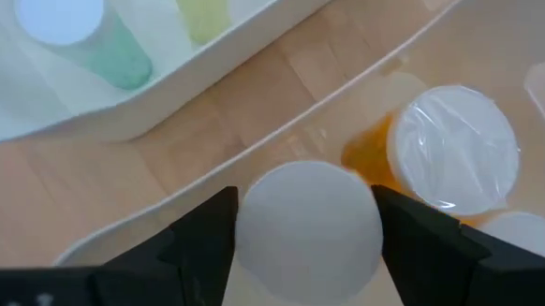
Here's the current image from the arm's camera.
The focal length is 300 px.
estimated depth of point column 45, row 72 (cm): 15.4
point column 99, row 191 camera depth (cm): 15.3
point column 126, row 283 depth estimate (cm): 4.3
